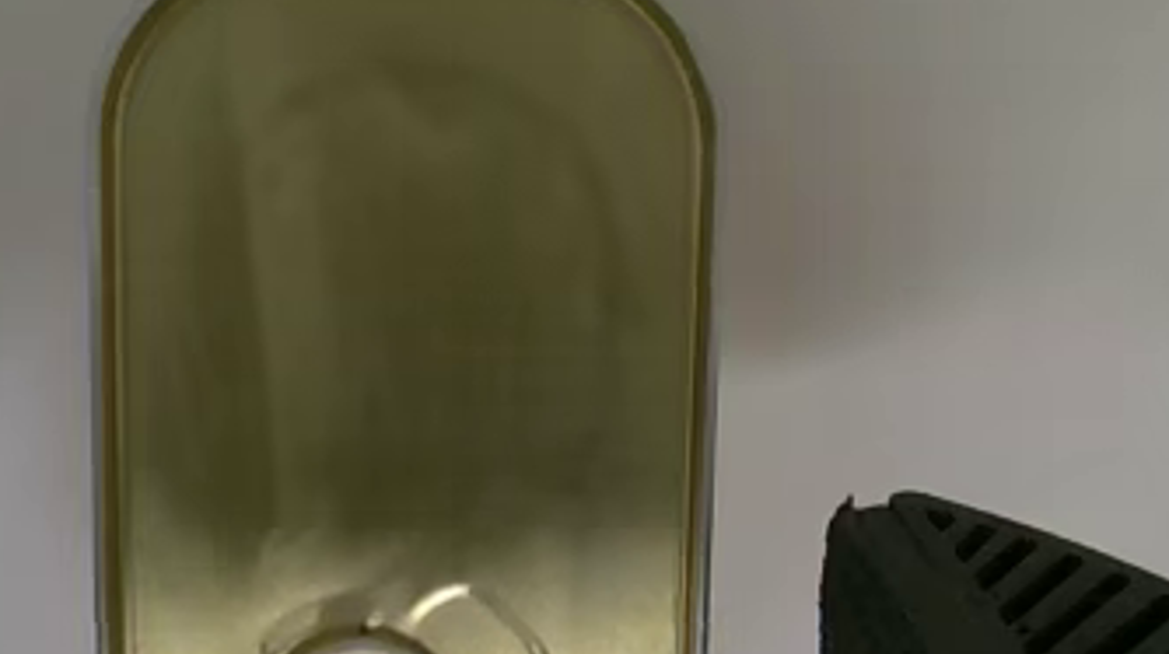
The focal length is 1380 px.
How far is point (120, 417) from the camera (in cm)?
12.5
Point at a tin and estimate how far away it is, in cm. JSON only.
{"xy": [404, 316], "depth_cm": 12.3}
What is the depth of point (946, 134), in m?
0.168
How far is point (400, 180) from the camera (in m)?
0.121
